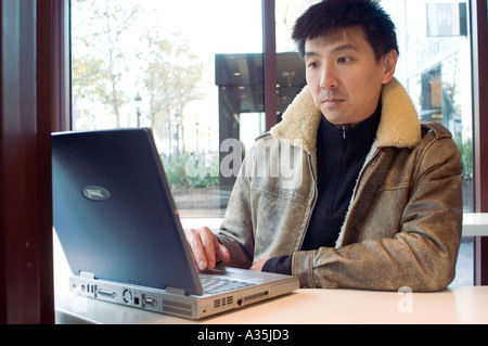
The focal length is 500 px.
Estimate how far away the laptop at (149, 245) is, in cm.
74.8
